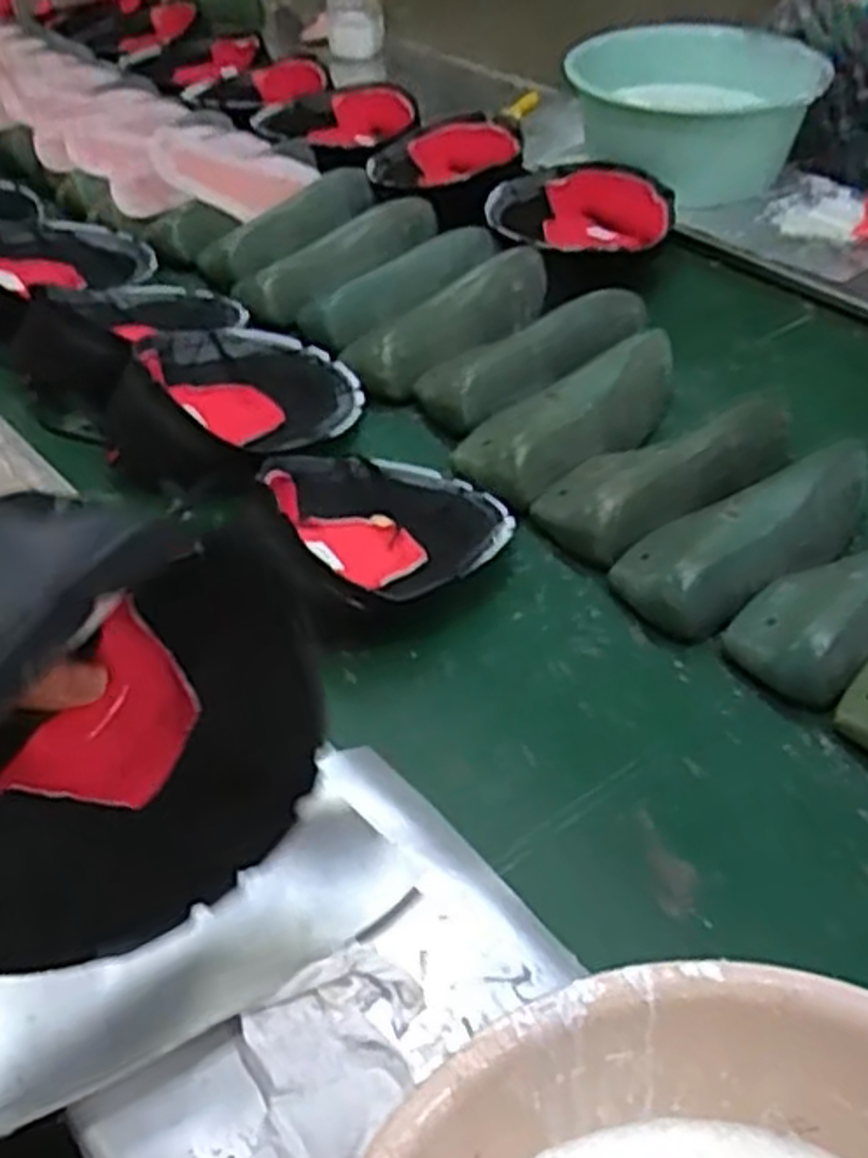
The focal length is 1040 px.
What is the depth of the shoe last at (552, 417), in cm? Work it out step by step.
Opposite edges: (456, 472), (672, 347)
Actual size ≈ 22.1 cm
Size in pixels = √((672 - 456)² + (472 - 347)²) = 250 px
Distance from the camera = focal length × actual size / size in pixels = 1040 × 22.1 / 250 = 91.9 cm
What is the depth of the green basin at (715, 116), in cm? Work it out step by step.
Opposite edges: (564, 77), (833, 77)
Actual size ≈ 35.1 cm
Size in pixels = 833 - 564 = 269 px
Distance from the camera = focal length × actual size / size in pixels = 1040 × 35.1 / 269 = 135.7 cm
